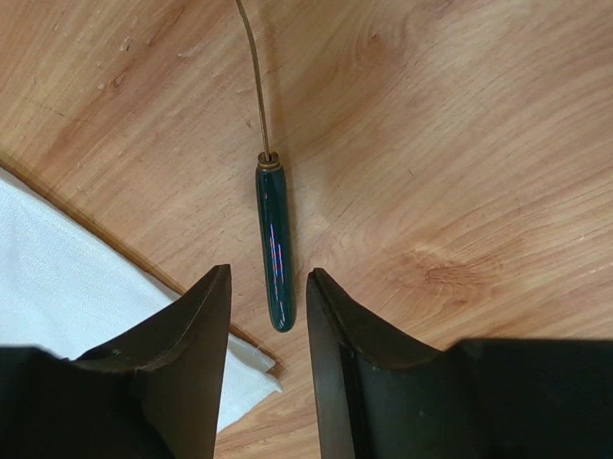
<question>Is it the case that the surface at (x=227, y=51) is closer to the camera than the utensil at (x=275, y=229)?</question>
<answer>yes</answer>
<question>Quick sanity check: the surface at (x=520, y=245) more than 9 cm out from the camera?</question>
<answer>yes</answer>
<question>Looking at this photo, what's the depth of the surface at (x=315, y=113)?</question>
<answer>14.3 cm</answer>
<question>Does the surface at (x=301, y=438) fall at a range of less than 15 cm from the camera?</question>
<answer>no</answer>
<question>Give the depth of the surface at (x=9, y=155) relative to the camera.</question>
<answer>16.5 cm</answer>
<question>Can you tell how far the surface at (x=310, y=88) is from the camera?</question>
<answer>13.9 cm</answer>
